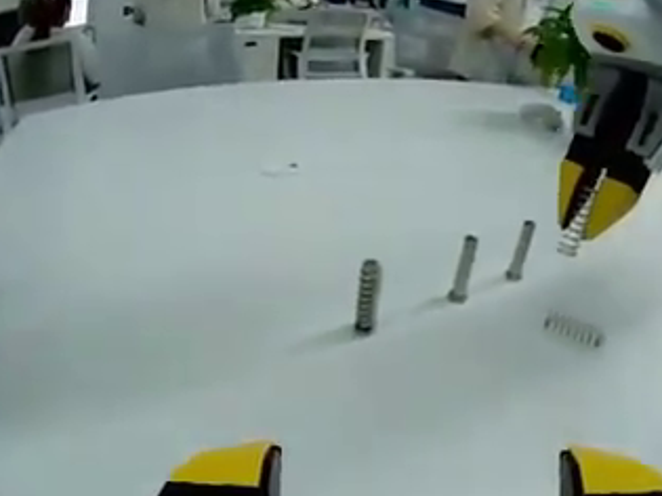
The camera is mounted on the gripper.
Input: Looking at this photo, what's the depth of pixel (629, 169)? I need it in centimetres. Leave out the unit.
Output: 23.8
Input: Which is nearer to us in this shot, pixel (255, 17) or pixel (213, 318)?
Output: pixel (213, 318)
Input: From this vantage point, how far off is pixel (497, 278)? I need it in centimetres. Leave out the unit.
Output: 39.3
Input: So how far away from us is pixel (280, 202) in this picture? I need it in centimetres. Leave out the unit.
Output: 50.8
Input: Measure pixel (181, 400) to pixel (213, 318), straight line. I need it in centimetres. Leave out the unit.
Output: 8.2
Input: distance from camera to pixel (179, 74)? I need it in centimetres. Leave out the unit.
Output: 113.9
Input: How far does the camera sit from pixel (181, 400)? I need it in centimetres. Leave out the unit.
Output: 26.4
